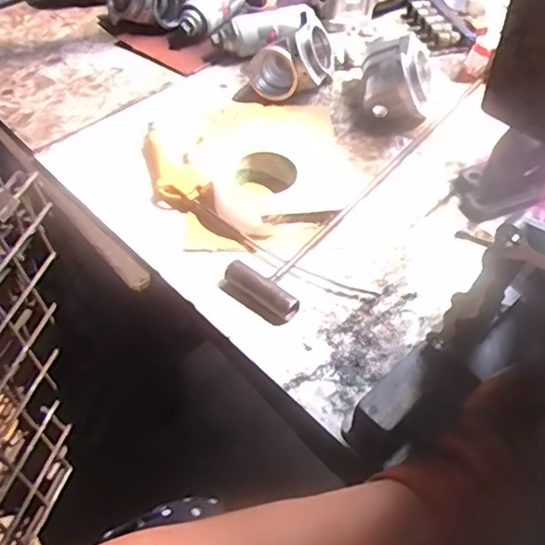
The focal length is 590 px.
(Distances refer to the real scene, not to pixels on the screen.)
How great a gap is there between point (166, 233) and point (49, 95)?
0.344 meters

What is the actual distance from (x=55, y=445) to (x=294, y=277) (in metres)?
0.415

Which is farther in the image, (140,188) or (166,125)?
(166,125)

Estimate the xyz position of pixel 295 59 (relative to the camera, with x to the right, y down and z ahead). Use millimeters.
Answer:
(32, -297, 808)

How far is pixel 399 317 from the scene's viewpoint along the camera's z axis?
1.998ft

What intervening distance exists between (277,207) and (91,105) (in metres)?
0.356

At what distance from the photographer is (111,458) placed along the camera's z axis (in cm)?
90.7

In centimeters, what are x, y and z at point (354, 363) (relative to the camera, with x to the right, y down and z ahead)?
(7.8, 8.6, 57.6)

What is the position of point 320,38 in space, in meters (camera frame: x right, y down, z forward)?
(0.070, -0.342, 0.848)

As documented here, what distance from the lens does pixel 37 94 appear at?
0.849m

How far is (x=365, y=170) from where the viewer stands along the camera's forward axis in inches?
29.59

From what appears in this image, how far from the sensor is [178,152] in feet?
2.496

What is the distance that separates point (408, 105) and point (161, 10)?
473mm

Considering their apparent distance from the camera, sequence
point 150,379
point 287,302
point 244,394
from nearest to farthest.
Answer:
point 287,302 → point 150,379 → point 244,394

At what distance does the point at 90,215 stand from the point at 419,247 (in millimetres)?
386

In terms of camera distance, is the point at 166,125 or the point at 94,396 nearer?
the point at 166,125

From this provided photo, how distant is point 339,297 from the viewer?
2.057 feet

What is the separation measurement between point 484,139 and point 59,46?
684 mm

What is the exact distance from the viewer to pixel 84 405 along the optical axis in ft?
2.873

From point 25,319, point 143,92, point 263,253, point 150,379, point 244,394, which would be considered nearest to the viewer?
point 263,253

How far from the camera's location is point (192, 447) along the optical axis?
1.032 m

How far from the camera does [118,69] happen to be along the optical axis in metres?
0.898

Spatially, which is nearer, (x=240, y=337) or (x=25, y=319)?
(x=240, y=337)
